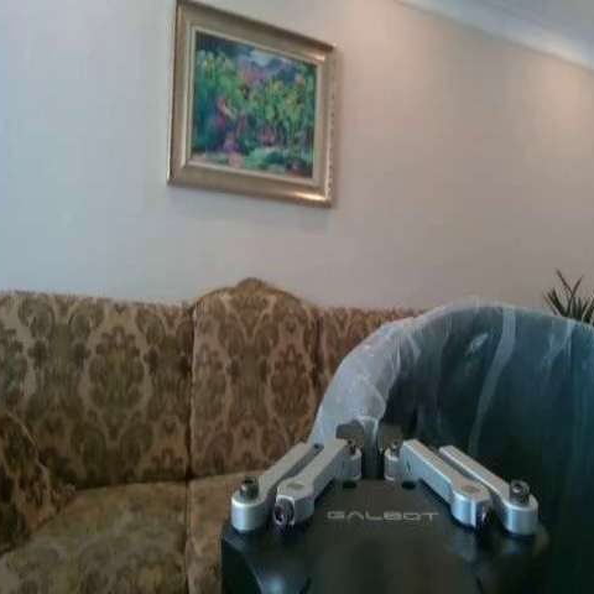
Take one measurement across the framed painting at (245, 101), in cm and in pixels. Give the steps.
Actual span ≈ 78.5 cm
Edges: (172, 98), (334, 106)
Span in pixels = √((334 - 172)² + (106 - 98)²) = 162 px
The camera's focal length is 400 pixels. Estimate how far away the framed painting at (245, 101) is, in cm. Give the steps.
Distance = focal length · actual span / span in pixels = 400 · 78.5 / 162 = 193.8 cm
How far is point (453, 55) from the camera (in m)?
2.448
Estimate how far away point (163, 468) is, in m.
1.449
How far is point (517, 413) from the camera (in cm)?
27.5
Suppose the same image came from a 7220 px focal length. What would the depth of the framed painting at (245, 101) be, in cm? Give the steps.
Distance = focal length · actual span / span in pixels = 7220 · 78.5 / 162 = 3498.6 cm
